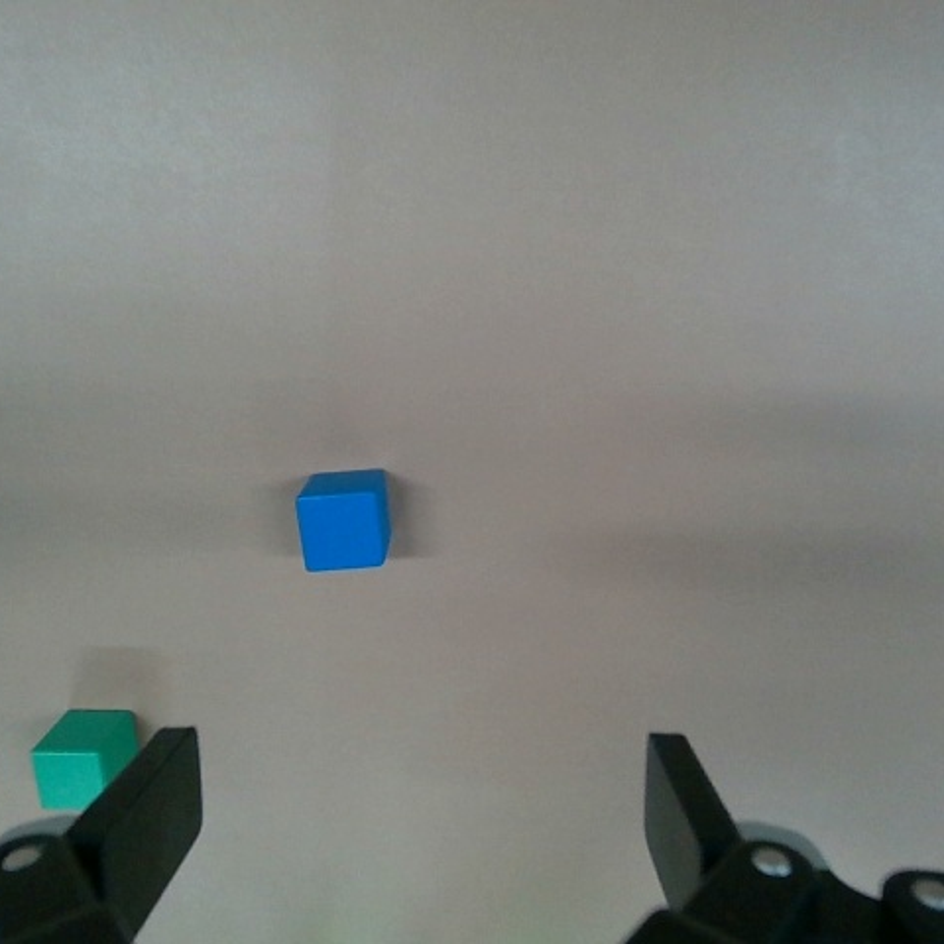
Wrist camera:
The true width of the blue block located at (343, 506) is 0.05 metres.
Relative to the camera, the blue block located at (343, 506) sits at a depth of 0.46 metres.
